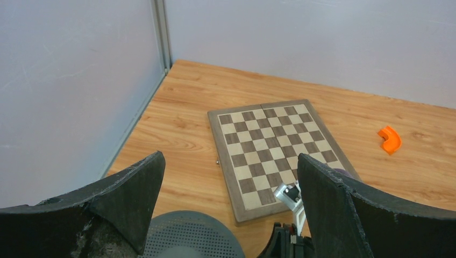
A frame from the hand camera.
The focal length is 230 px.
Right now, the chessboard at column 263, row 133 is 416mm from the gripper tips.
